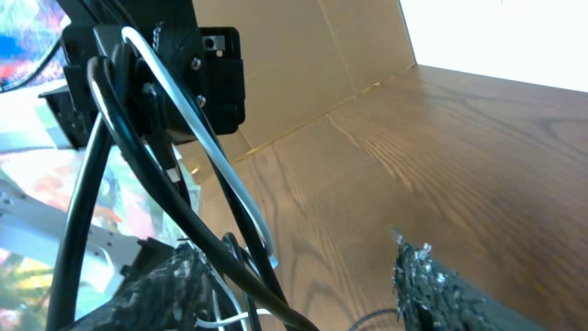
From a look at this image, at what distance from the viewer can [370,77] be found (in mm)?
955

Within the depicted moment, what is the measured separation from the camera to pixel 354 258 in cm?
45.1

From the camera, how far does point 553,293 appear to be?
0.991 ft

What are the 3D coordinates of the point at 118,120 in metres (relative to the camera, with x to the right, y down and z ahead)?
(-0.060, -0.015, 0.102)

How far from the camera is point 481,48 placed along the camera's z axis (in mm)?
688

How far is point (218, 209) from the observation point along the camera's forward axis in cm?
78.3

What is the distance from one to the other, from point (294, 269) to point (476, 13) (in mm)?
669

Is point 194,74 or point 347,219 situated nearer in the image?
point 194,74

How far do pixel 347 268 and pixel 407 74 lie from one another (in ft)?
2.345

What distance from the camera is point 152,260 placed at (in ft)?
1.324

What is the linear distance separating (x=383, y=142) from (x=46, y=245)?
612 millimetres

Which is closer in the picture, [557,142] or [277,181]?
[557,142]

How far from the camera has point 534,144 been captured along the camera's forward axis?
0.469m

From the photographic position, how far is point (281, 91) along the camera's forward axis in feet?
3.005

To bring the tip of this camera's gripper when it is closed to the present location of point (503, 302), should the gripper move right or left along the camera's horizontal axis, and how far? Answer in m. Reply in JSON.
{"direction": "right", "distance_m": 0.227}

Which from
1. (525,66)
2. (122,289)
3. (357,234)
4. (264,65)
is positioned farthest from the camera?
(264,65)

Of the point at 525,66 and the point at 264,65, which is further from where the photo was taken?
the point at 264,65

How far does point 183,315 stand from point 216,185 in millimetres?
849

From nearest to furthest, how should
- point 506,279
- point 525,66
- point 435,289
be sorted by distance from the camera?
point 435,289
point 506,279
point 525,66

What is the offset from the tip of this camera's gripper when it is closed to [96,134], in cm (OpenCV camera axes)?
(-7.0, -4.5, 1.3)

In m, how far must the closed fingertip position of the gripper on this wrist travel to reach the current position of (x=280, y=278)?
0.421

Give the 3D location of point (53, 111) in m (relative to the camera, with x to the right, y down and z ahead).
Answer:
(-0.194, -0.043, 0.242)

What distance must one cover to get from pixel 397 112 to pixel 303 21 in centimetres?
37.2

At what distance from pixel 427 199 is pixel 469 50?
0.473 metres

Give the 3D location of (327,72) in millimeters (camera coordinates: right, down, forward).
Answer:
(112, -283, 920)

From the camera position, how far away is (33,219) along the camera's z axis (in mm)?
349

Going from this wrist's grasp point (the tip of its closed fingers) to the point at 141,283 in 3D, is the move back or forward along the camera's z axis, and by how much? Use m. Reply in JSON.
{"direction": "back", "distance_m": 0.025}
